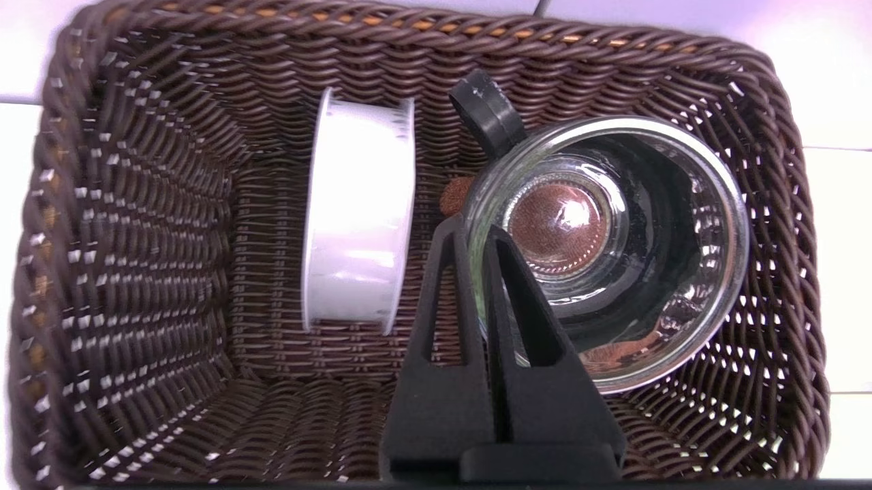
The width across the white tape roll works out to 3.9 cm.
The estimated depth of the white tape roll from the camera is 16.2 cm.
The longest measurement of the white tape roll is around 8.8 cm.
